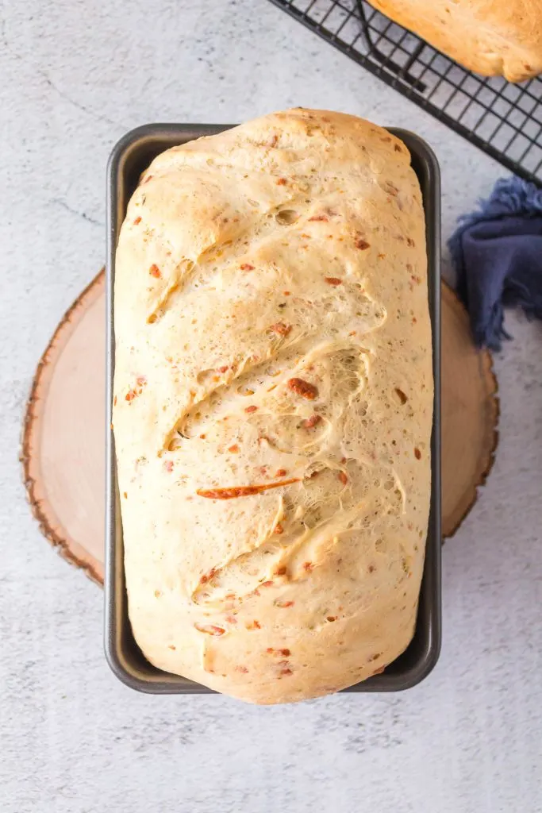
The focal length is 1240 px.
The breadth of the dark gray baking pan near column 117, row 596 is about 5.6 inches.
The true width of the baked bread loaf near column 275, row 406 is 4.9 inches.
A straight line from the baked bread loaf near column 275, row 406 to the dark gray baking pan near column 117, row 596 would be 4.6 inches long.
